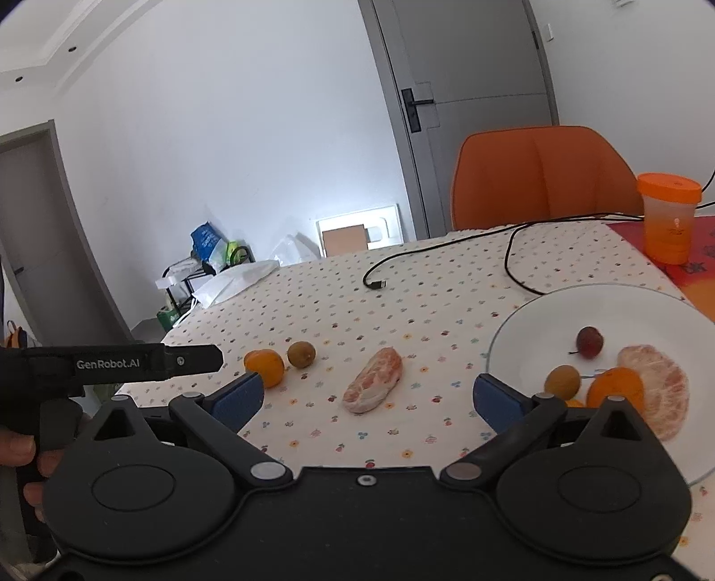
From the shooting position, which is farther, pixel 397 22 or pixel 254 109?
pixel 254 109

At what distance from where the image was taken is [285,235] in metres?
1.926

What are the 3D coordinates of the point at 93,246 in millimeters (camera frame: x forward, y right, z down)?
(2155, -2392, -435)

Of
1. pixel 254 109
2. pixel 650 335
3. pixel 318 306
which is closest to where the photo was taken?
pixel 650 335

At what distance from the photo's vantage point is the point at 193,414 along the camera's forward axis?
0.075 meters

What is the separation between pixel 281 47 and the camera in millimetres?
1395

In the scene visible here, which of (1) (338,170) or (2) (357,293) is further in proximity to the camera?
(1) (338,170)

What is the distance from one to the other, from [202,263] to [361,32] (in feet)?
5.299

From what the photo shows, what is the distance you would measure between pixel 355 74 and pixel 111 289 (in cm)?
264.9

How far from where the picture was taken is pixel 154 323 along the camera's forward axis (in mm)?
2396

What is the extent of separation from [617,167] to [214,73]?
2.004 metres

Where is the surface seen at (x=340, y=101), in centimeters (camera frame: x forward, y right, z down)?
(152.5, -14.2, -101.0)

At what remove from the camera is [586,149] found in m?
0.610

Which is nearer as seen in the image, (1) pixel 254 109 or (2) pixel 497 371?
(2) pixel 497 371

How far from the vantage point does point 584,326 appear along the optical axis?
24.6 cm

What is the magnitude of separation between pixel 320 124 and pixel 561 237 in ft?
4.977

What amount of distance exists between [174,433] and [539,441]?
96 mm

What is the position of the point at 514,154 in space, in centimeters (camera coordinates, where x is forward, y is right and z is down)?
(67.3, 34.1, -32.8)

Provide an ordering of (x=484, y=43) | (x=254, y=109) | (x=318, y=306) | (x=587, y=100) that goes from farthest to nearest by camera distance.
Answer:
(x=254, y=109) → (x=484, y=43) → (x=587, y=100) → (x=318, y=306)

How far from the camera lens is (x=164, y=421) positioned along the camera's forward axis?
75 mm

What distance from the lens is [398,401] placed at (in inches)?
10.18

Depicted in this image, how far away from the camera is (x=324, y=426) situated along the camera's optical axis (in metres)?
0.251

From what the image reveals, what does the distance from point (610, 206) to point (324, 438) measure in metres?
0.759
